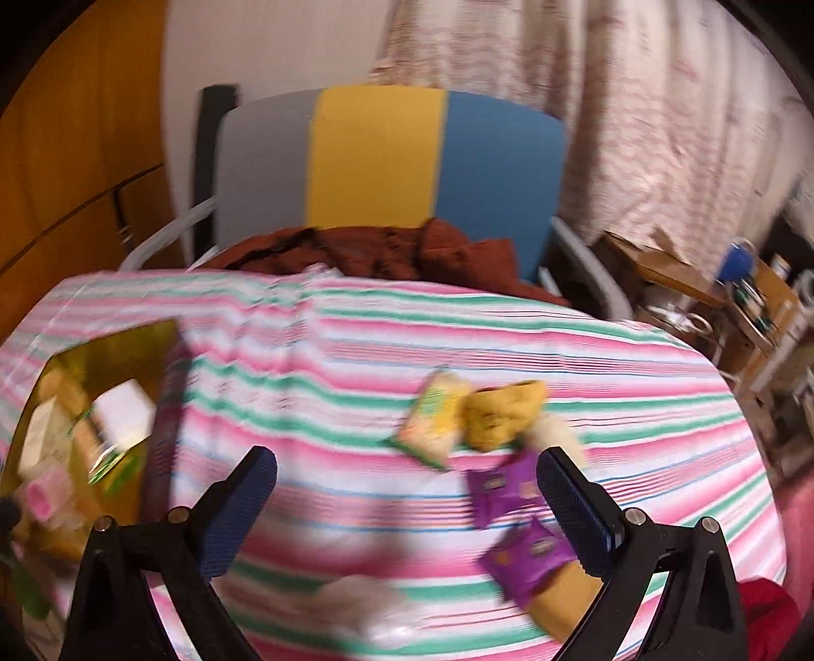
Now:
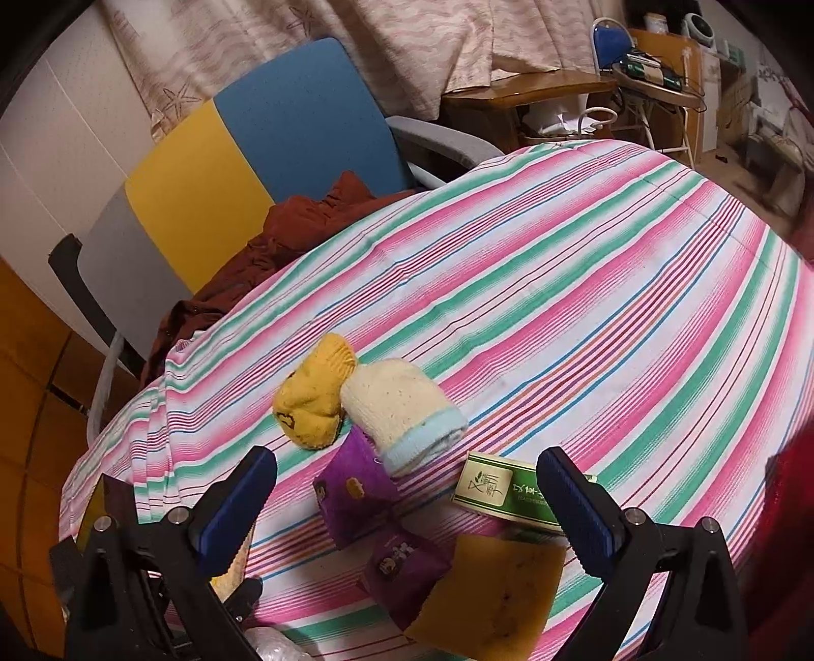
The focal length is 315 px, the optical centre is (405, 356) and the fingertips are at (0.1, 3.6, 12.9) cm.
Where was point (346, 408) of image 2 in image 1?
[535, 436]
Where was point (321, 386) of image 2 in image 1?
[528, 412]
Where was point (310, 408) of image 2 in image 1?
[512, 423]
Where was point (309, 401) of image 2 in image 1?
[517, 418]
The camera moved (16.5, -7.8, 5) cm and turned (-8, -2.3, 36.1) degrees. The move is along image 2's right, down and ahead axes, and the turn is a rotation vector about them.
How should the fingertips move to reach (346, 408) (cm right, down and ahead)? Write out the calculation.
In image 1: (535, 436)
Lens distortion: too large to triangulate
Depth by eye ≈ 19.6 cm
Right of the camera = (x - centre x) * depth / focal length = (346 - 405) * 19.6 / 315 = -3.7 cm
Down from the camera = (y - centre y) * depth / focal length = (408 - 356) * 19.6 / 315 = 3.2 cm
Offset = (right, down, depth) - fingertips = (-3.7, 3.2, 19.6) - (0.1, 3.6, 12.9) = (-3.8, -0.4, 6.7) cm
Between the fingers? no
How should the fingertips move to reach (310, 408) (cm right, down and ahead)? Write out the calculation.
In image 1: (512, 423)
Lens distortion: small
Corrected for the turn = (512, 423) rotated by (8, 2.3, -36.1) degrees = (531, 302)
Parallax in x = 531 - 310 = 221 px
Pixels from centre = 531 - 405 = 126 px
Depth = (focal length * move right - pixels from centre * move ahead) / parallax = (315 * 16.5 - 126 * 5) / 221 = (5197.5 - 630) / 221 = 4567.5 / 221 = 20.7 cm
Right of the camera ≈ -6.5 cm
Down from the camera ≈ 3.6 cm
Offset = (right, down, depth) - fingertips = (-6.5, 3.6, 20.7) - (0.1, 3.6, 12.9) = (-6.6, 0.0, 7.8) cm
Between the fingers? no
